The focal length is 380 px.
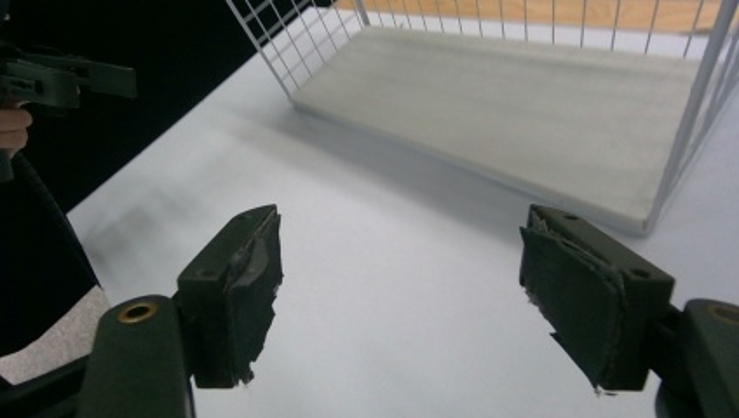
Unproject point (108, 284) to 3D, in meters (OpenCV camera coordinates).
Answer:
(-0.277, 0.081, 0.401)

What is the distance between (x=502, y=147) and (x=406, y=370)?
18.6 centimetres

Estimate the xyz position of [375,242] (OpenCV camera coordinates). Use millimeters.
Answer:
(6, 28, 312)

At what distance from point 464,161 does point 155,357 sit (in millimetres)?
288

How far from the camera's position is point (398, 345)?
0.839 ft

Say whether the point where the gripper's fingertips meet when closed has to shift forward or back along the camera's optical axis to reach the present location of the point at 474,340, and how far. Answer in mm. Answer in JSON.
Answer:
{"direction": "forward", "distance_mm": 128}

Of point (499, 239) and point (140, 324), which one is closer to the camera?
point (140, 324)

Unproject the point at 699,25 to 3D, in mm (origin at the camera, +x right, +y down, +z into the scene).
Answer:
(267, -148, 304)

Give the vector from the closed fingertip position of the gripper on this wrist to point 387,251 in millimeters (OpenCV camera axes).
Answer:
(6, 28, 190)

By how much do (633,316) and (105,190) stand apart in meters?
0.612

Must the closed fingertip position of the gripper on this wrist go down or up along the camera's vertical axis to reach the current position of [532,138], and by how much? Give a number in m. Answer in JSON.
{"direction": "up", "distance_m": 0.062}

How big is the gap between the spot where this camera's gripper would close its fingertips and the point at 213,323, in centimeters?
5.8

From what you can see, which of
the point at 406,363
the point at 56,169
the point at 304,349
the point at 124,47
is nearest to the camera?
the point at 406,363

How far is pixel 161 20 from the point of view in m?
0.875

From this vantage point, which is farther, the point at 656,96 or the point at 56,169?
the point at 56,169

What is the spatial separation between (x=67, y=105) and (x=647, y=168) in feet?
1.270

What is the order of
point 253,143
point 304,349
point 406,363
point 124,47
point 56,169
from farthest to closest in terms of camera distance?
1. point 56,169
2. point 124,47
3. point 253,143
4. point 304,349
5. point 406,363

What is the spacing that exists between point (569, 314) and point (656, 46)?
0.339m

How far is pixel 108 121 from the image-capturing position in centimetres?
97.8

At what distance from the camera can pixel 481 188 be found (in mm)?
303

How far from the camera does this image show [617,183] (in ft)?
0.818

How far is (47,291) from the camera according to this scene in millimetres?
1160

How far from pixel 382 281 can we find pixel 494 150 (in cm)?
13.8

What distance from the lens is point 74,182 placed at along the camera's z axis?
40.87 inches

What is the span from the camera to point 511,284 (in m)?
0.252

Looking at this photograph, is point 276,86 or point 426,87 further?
point 276,86

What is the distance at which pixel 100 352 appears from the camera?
5.9cm
